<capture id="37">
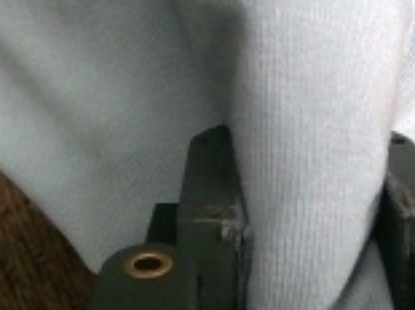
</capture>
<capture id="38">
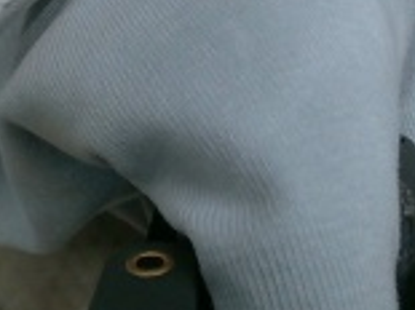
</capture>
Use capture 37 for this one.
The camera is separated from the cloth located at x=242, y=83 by 8.5 cm.
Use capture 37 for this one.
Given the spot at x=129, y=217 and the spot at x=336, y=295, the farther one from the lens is the spot at x=129, y=217.
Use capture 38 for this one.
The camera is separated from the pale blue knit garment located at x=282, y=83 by 7.2 cm.
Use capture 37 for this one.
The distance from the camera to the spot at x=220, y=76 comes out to 9.5 cm.
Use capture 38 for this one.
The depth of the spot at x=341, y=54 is 7.4 cm.
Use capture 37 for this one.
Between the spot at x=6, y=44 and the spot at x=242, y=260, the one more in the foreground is the spot at x=242, y=260.
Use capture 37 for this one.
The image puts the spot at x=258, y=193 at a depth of 8.4 cm.
